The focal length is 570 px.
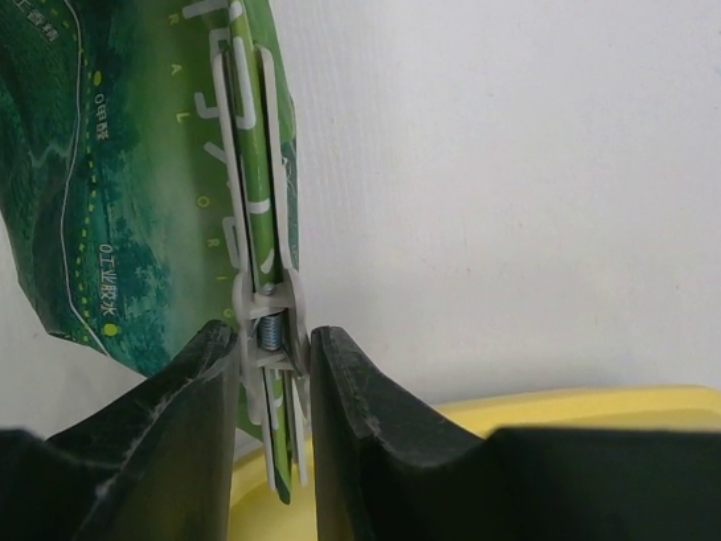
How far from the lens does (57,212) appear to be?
0.183m

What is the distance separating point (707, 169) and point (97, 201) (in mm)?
449

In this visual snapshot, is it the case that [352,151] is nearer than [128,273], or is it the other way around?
[128,273]

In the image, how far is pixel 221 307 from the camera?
0.612ft

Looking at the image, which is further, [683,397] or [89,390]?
[683,397]

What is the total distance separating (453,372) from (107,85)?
0.280 metres

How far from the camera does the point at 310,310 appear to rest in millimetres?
334

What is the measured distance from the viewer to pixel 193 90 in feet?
0.517

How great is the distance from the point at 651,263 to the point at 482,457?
0.452 m

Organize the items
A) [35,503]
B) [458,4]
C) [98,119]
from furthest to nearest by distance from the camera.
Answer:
[458,4], [98,119], [35,503]

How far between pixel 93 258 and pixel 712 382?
0.474 m

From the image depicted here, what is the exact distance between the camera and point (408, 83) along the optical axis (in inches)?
13.85

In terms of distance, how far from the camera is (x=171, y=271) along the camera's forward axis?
18.3 cm

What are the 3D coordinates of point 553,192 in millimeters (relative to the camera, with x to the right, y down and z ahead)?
(128, -53, 403)

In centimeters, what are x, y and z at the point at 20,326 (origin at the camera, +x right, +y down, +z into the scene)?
(-17.2, 2.8, 26.9)

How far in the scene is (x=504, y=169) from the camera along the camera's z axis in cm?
38.5

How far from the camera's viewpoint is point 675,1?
0.437m
